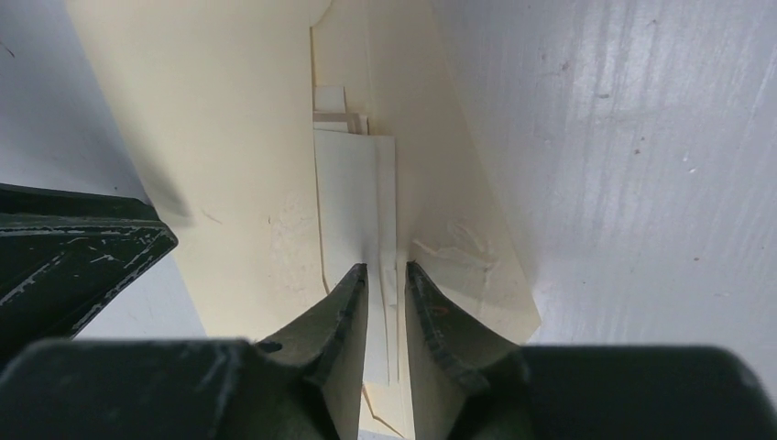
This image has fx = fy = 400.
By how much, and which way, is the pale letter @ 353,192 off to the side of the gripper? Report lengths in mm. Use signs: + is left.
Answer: +12
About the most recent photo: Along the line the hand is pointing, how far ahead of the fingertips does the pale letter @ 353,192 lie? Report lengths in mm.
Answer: 21
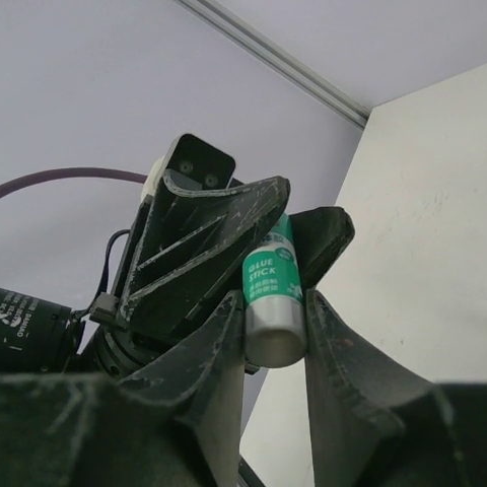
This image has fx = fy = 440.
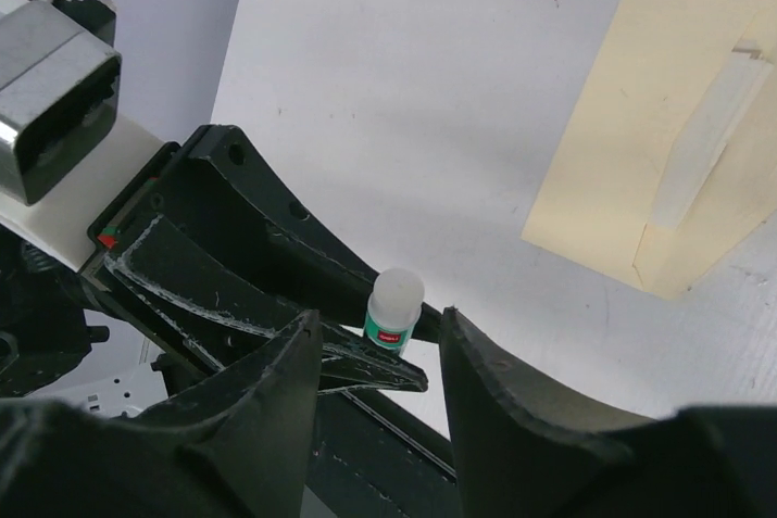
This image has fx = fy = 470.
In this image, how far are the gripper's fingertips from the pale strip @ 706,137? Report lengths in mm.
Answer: 315
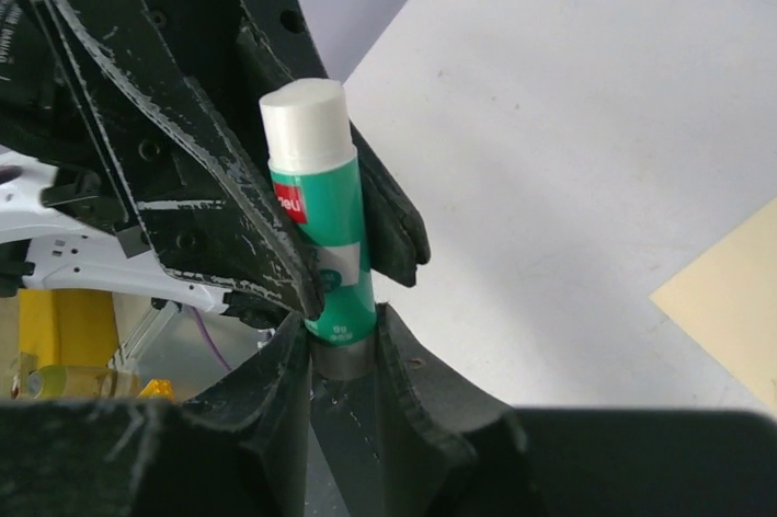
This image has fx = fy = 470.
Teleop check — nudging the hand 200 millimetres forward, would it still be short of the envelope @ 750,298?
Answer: No
